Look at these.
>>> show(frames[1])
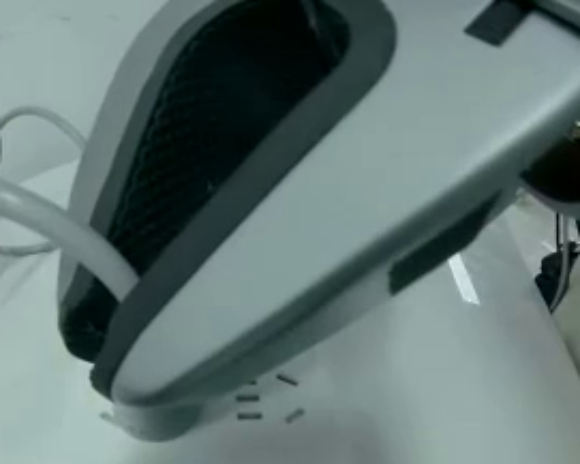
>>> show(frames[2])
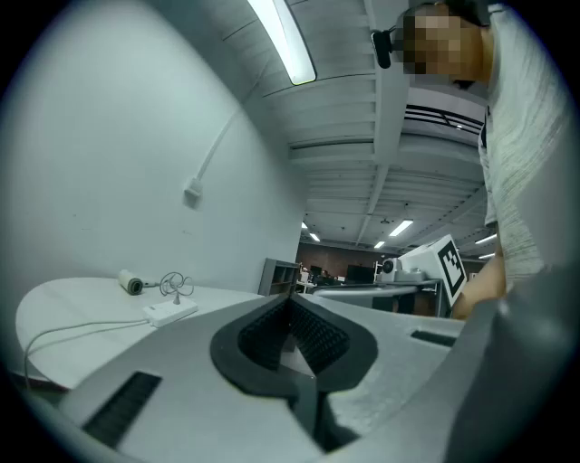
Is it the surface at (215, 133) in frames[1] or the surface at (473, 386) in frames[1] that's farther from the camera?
The surface at (473, 386) in frames[1]
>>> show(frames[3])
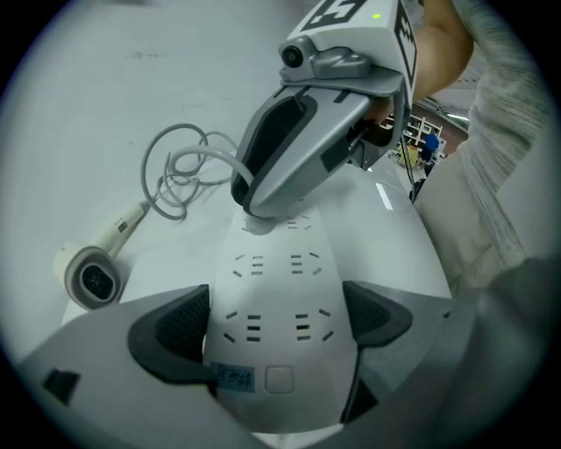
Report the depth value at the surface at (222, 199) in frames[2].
0.916m
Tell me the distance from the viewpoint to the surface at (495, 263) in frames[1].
0.275m
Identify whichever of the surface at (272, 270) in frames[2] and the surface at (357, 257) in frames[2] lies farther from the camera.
The surface at (357, 257) in frames[2]
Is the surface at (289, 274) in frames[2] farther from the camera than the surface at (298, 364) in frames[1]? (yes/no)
Yes
